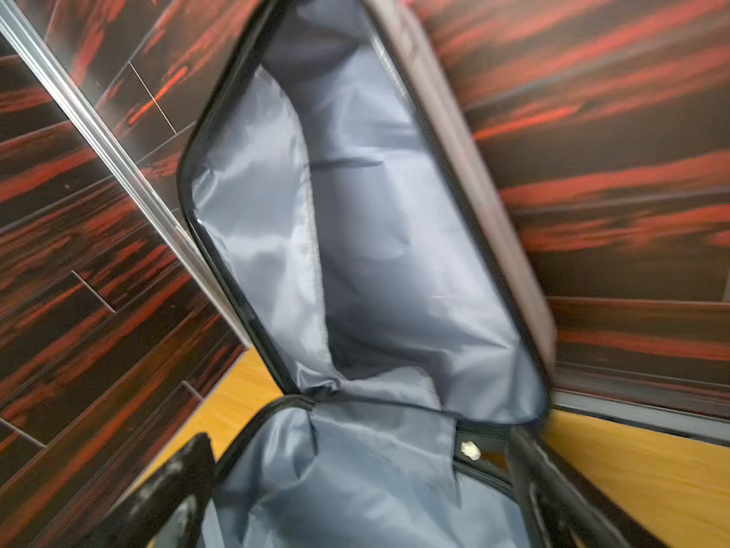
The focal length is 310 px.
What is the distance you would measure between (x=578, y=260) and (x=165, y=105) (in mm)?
631

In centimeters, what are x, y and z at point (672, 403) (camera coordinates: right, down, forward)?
(34.8, 13.7, 36.5)

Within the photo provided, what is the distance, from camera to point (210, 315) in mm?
791

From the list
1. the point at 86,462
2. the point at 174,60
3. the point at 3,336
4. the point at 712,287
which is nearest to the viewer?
the point at 712,287

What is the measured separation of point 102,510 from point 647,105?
1016mm

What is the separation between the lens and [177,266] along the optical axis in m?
0.733

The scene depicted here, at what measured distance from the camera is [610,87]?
22.6cm

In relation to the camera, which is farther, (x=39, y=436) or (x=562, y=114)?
(x=39, y=436)

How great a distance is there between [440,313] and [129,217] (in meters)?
0.703

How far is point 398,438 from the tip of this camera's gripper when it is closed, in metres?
0.270

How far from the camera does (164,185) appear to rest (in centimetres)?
64.4

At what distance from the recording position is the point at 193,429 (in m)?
0.663

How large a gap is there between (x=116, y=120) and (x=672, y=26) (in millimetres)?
804

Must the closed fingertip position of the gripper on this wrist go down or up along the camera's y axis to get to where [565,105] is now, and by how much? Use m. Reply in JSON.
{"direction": "up", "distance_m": 0.172}

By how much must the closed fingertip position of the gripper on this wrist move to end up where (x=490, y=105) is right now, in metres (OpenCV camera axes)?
(0.110, -0.184, 0.170)

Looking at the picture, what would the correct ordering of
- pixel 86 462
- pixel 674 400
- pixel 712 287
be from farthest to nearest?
pixel 86 462, pixel 674 400, pixel 712 287

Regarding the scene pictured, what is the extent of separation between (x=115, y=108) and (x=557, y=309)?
0.806 meters

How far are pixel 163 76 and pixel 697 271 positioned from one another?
691 mm

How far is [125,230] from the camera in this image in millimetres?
654

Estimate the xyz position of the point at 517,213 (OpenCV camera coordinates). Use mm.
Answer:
(151, -56, 313)

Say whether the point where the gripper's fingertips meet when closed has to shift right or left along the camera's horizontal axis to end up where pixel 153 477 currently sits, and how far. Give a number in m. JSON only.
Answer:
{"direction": "left", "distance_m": 0.051}

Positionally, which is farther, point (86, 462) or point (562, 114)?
point (86, 462)

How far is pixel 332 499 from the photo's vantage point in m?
0.421

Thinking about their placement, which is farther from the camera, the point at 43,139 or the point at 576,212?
the point at 43,139

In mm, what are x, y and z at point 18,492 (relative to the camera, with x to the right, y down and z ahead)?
(-627, 368, 527)

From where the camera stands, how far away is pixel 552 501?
0.257 ft

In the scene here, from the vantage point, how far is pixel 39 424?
0.548 m
